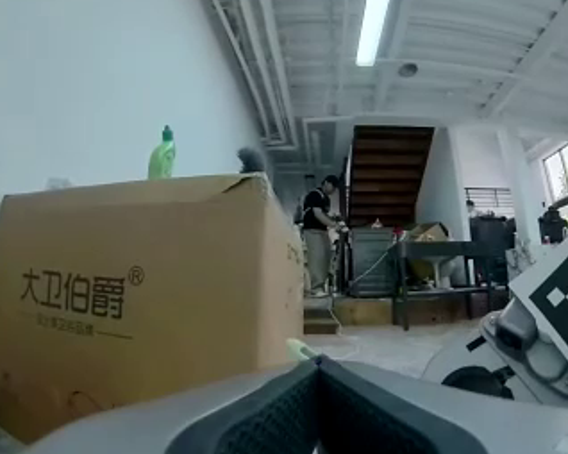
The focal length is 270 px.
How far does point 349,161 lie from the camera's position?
159.55 inches

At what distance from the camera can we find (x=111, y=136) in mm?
1057

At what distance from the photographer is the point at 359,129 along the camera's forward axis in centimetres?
367.5

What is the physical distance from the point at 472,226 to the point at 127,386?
364.8cm

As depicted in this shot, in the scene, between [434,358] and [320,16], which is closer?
[434,358]

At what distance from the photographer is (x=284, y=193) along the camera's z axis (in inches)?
175.12

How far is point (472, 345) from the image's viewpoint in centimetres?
15.8

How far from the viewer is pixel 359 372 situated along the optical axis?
0.297 ft

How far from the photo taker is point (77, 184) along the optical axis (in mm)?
897

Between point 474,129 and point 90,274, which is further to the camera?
point 474,129

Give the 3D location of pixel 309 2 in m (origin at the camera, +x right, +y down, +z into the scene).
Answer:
(0.175, -1.989, 1.984)

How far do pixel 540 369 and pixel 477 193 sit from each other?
13.457 ft

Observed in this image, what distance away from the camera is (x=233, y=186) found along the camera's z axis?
47.5 cm

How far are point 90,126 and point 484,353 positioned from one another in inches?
50.85

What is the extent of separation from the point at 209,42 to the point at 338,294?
290.9 cm

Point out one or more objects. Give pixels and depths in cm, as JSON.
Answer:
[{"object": "green bottle", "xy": [165, 154], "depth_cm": 68.6}]

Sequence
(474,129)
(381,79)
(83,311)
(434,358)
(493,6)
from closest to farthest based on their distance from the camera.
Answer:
(434,358)
(83,311)
(493,6)
(381,79)
(474,129)

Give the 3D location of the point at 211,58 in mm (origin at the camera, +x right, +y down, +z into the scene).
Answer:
(-614, -1363, 1986)
